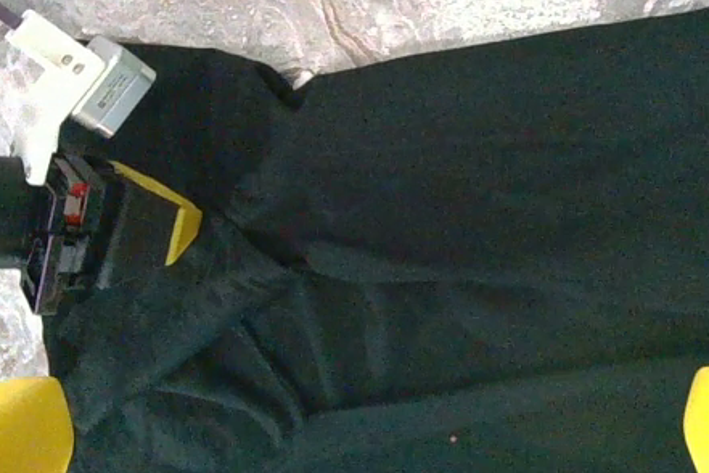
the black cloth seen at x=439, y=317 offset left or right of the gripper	right 1.3 inches
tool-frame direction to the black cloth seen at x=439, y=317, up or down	down
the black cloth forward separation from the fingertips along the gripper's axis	6.7 inches
